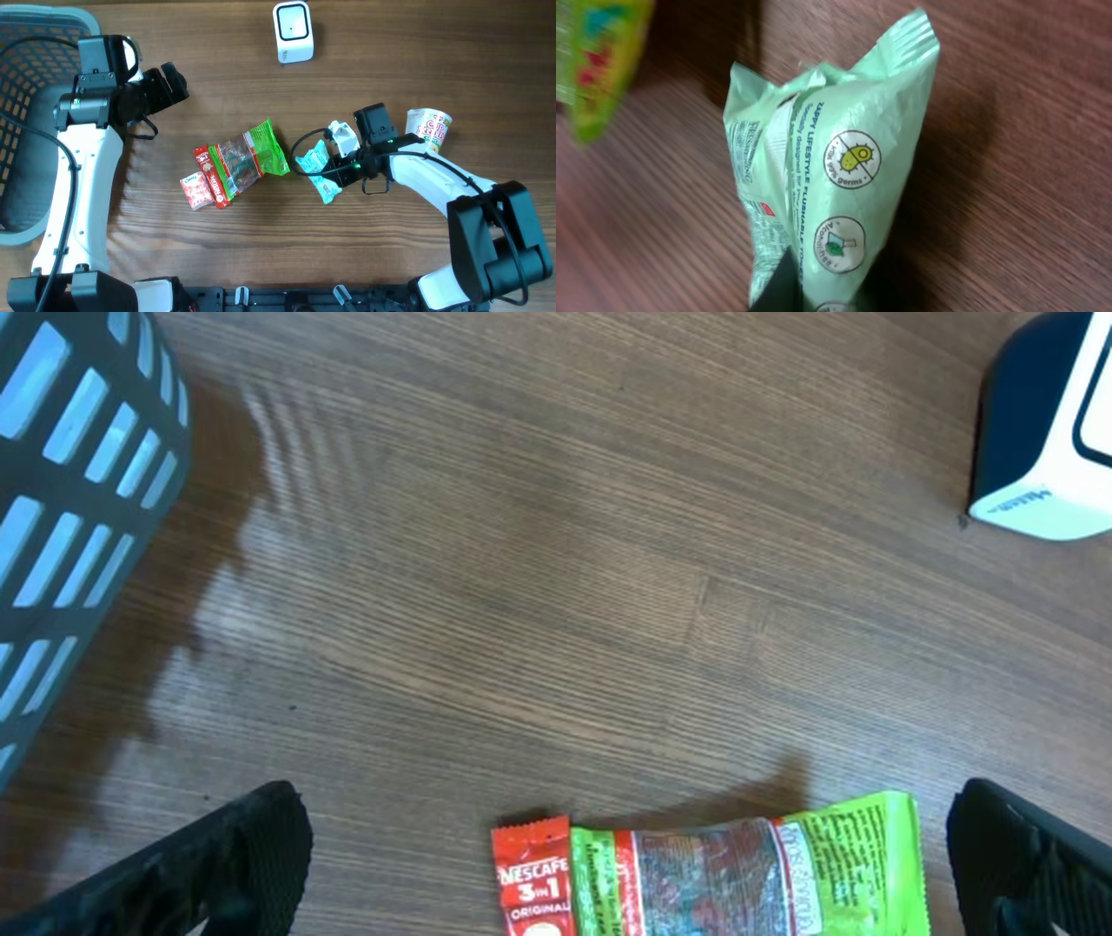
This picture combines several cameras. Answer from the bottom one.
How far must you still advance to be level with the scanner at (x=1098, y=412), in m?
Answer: It's 0.267 m.
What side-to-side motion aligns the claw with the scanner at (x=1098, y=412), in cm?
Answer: Just about 24.1 cm right.
